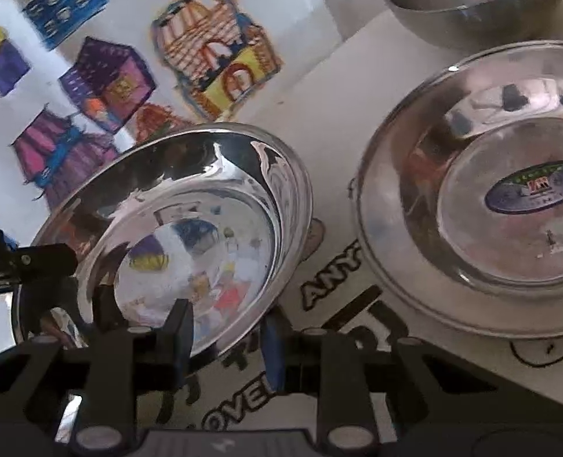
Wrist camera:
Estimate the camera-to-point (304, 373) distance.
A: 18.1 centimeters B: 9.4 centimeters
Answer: B: 9.4 centimeters
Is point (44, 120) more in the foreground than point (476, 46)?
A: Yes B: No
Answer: B: No
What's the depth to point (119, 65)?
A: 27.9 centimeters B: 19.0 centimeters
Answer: A: 27.9 centimeters
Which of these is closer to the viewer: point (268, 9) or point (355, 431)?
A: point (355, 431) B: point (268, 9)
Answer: A: point (355, 431)
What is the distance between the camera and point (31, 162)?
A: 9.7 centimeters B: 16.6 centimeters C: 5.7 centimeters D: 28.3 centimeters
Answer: D: 28.3 centimeters
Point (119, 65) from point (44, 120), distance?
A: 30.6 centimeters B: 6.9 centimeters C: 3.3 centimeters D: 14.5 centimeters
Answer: B: 6.9 centimeters
